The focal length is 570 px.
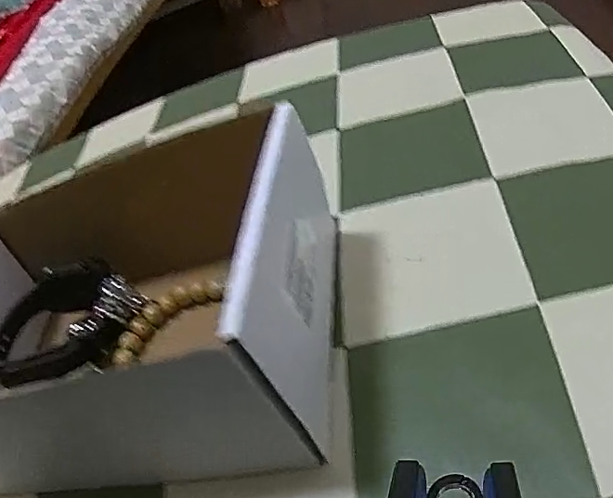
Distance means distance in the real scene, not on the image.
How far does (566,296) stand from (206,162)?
159mm

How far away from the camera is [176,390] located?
156 mm

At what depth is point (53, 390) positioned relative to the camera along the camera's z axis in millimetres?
160

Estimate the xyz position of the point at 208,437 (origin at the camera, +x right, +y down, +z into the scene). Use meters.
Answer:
(-0.033, 0.058, 0.175)

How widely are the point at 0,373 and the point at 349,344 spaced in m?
0.167

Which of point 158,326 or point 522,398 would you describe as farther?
point 158,326

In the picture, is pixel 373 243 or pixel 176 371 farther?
pixel 373 243

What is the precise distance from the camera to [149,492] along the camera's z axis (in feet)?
0.666

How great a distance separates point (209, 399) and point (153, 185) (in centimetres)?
12.9

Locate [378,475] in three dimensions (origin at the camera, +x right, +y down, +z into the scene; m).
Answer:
(0.022, 0.074, 0.176)

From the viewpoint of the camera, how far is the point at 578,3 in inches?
55.04

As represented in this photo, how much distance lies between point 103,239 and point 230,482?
14.5cm

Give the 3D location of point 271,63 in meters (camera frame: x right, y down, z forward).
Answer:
(-0.034, -0.150, 0.451)

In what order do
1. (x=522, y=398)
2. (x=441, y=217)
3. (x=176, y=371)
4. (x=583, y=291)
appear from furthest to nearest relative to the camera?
(x=441, y=217) → (x=583, y=291) → (x=522, y=398) → (x=176, y=371)

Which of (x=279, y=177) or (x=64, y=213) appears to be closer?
(x=279, y=177)

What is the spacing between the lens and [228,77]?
460 millimetres

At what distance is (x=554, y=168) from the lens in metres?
0.252

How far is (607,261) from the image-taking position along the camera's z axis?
0.667 ft

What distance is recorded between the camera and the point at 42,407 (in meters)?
0.167

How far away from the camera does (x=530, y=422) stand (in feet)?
0.554

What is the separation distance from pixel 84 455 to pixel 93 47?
0.895 m

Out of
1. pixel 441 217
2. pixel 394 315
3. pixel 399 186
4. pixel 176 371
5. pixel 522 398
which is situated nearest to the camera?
pixel 176 371

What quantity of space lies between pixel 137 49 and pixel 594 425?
2.429m
